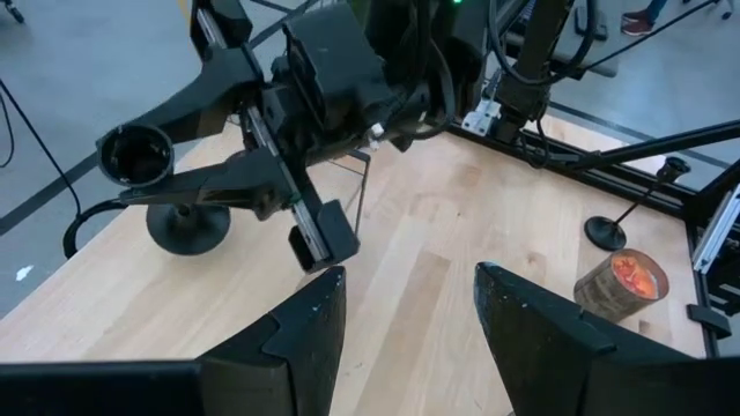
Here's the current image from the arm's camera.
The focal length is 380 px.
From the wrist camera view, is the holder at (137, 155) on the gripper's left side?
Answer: yes
